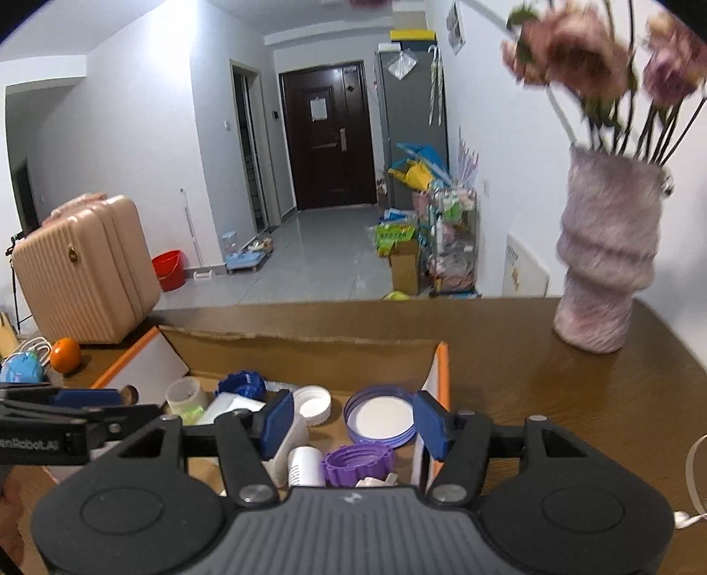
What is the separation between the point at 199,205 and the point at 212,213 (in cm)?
14.2

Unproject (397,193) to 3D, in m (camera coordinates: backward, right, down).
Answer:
(-2.767, 0.382, -1.102)

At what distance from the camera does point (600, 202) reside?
252mm

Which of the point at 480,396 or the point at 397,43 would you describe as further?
the point at 397,43

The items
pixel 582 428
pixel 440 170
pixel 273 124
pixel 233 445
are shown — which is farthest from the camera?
pixel 273 124

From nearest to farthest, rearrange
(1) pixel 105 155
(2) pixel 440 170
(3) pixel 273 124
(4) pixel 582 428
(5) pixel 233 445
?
1. (5) pixel 233 445
2. (4) pixel 582 428
3. (2) pixel 440 170
4. (1) pixel 105 155
5. (3) pixel 273 124

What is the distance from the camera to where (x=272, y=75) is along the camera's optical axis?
3.52 meters

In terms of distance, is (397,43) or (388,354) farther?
(397,43)

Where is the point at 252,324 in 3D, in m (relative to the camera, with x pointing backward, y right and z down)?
(-0.477, -0.152, 0.011)

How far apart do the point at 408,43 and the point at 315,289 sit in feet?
7.63

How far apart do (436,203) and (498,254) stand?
0.56m

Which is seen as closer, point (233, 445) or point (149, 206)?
point (233, 445)

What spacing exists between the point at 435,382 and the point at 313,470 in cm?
12.3

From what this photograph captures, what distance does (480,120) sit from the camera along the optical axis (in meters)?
1.42

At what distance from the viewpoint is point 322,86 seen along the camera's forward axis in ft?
12.09

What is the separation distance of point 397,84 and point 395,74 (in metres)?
0.10

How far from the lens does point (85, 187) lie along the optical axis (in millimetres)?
2350

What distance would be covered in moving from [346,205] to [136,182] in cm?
293.6

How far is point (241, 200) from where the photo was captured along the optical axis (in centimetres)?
306.1

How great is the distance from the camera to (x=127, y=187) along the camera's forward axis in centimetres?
236.5

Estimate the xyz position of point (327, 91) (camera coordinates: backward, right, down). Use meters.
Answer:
(-3.725, -0.367, -3.096)

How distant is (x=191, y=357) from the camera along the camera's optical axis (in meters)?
0.36

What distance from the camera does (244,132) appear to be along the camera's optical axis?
10.210ft
